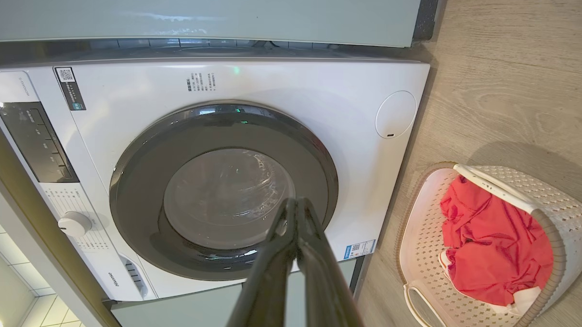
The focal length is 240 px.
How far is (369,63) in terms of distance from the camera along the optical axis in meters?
0.479

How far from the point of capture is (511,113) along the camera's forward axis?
0.393 metres

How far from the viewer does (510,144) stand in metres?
0.400

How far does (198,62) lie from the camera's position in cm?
40.6

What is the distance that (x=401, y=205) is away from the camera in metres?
0.692

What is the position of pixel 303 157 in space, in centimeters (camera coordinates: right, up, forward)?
(2.5, 1.4, 50.2)

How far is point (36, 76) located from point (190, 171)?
28.8 cm

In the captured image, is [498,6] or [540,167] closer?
[540,167]

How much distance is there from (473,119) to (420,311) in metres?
0.407

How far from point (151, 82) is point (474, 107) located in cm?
60.2

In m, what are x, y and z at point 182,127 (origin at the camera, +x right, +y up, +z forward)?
(-0.188, 0.063, 0.409)

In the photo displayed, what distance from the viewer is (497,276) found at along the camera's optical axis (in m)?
0.367

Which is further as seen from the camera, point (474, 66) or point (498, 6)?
point (474, 66)

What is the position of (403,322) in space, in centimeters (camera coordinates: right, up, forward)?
(35.1, -49.9, 72.0)

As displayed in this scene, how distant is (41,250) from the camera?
462mm

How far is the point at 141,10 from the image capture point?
14.40 inches

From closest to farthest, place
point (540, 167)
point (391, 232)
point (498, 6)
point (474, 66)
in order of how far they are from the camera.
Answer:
point (540, 167)
point (498, 6)
point (474, 66)
point (391, 232)

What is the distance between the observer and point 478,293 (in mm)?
399

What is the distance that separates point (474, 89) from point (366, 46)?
23.3cm

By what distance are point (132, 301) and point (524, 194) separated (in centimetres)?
89.0

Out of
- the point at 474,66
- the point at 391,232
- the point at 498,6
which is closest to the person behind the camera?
the point at 498,6

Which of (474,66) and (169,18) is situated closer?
(169,18)

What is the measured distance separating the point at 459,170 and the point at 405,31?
0.317m
